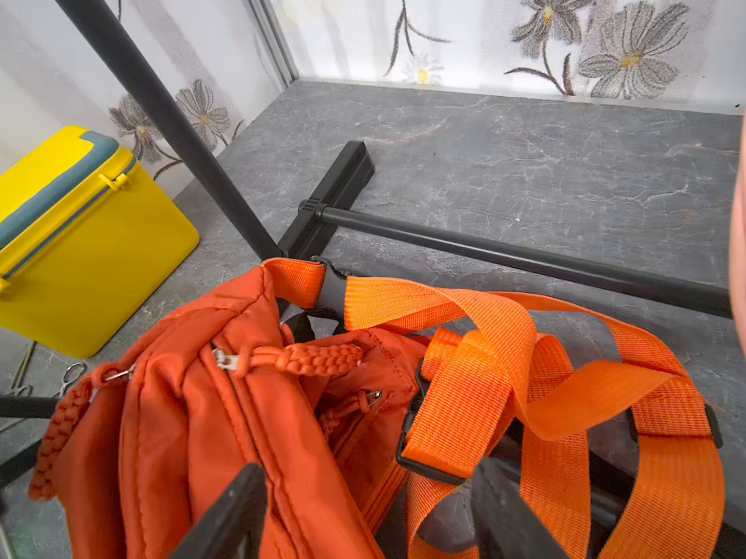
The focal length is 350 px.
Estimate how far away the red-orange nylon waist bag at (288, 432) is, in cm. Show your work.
Actual size ≈ 35.4 cm
Endpoints: (47, 432), (710, 432)
Size in pixels = 710 − 47 = 663 px
Distance from the camera = focal length × actual size / size in pixels = 350 × 35.4 / 663 = 18.7 cm
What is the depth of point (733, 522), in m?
0.20
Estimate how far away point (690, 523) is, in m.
0.18
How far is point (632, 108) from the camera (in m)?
0.40
